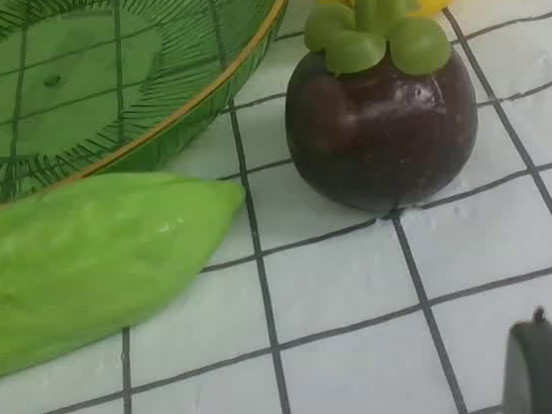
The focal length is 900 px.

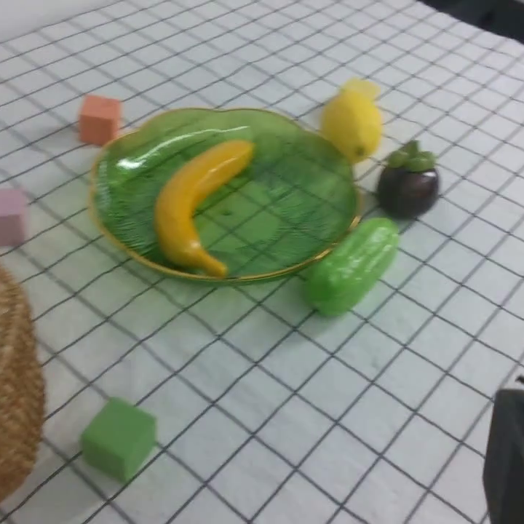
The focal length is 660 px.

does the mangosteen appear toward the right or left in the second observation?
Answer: right
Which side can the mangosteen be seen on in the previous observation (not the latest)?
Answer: right
